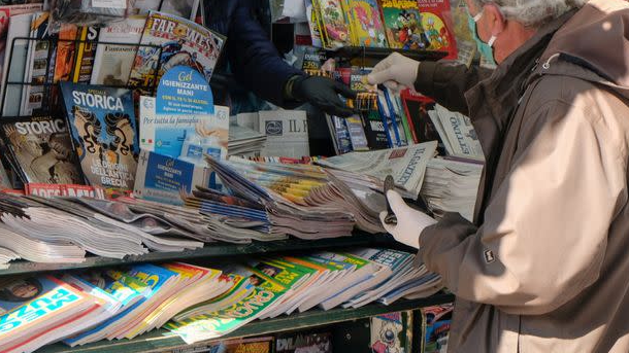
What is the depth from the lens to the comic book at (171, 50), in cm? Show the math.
Opposite edges: (137, 47), (214, 69)
Actual size across the view: about 26.6 cm
Size in the image = sqrt((214 - 137)^2 + (69 - 47)^2) = 80 px
Focal length: about 810 px
Depth = focal length * actual size / size in the image = 810 * 26.6 / 80 = 269.3 cm
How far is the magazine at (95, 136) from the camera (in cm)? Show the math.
Opposite edges: (97, 86), (106, 188)
Actual size across the view: about 31.8 cm
Size in the image = sqrt((106 - 97)^2 + (188 - 86)^2) = 102 px
Depth = focal length * actual size / size in the image = 810 * 31.8 / 102 = 252.5 cm
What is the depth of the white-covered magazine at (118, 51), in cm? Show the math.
Opposite edges: (130, 15), (111, 85)
Actual size across the view: about 23.3 cm
Size in the image = sqrt((130 - 111)^2 + (85 - 15)^2) = 73 px
Depth = focal length * actual size / size in the image = 810 * 23.3 / 73 = 258.5 cm
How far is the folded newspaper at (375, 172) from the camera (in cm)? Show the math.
Opposite edges: (317, 162), (437, 146)
Actual size across the view: about 38.4 cm
Size in the image = sqrt((437 - 317)^2 + (162 - 146)^2) = 121 px
Depth = focal length * actual size / size in the image = 810 * 38.4 / 121 = 257.1 cm
